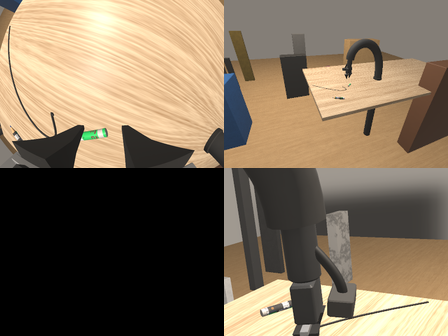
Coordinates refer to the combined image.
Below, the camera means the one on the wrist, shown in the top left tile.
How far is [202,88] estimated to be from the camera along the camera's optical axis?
0.12m

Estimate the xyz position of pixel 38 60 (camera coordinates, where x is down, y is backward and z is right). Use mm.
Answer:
(-40, -124, -128)

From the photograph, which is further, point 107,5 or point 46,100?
point 46,100

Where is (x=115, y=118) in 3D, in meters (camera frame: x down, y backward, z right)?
(0.051, -0.130, 0.005)

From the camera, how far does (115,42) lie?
0.386 ft

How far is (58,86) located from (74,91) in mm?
28

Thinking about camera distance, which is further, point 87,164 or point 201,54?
point 87,164

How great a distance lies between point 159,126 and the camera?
13.0cm

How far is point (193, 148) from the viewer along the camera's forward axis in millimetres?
137

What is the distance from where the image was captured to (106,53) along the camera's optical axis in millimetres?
120

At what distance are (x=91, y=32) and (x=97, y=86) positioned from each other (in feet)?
0.26

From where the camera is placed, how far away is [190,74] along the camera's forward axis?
0.12 metres

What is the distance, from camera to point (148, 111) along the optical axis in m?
0.13

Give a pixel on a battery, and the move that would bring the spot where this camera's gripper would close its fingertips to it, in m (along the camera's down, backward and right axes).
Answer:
[94,134], offset (0.035, -0.045, -0.017)

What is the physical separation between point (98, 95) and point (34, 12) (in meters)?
0.23

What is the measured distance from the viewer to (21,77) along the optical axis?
129 mm

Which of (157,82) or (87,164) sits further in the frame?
(87,164)

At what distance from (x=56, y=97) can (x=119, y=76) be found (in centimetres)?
10.5
